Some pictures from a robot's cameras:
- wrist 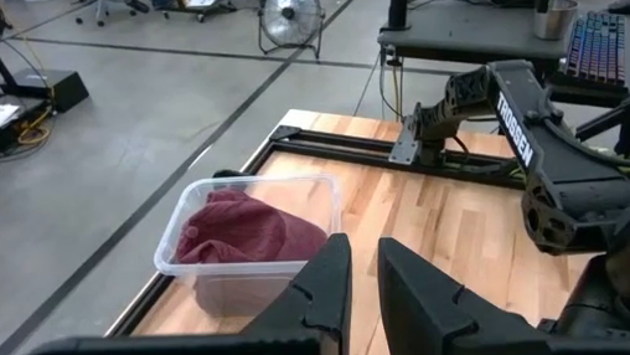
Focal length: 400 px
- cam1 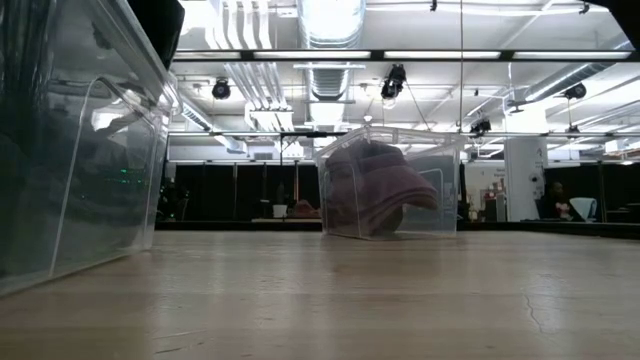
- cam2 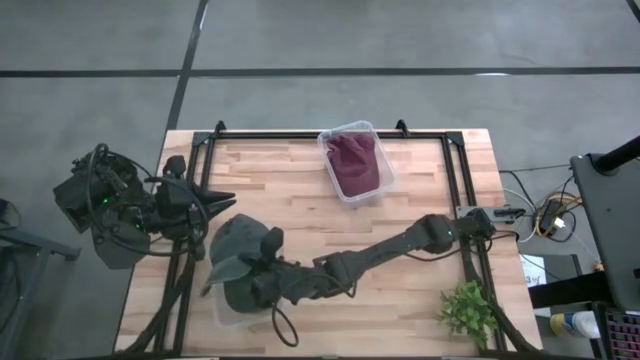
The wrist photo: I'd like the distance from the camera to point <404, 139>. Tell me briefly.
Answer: Somewhere near 0.90 meters.
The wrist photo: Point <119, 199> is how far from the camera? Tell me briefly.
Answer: 2.30 meters from the camera.
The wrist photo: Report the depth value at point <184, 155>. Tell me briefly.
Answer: Its depth is about 2.53 meters.
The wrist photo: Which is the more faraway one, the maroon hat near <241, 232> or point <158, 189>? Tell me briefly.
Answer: Farther: point <158, 189>
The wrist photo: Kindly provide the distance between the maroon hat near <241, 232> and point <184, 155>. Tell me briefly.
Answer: About 2.08 meters.
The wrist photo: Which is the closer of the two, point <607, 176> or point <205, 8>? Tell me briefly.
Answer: Should be point <607, 176>.
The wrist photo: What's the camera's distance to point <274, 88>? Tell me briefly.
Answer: Estimated at 3.04 meters.
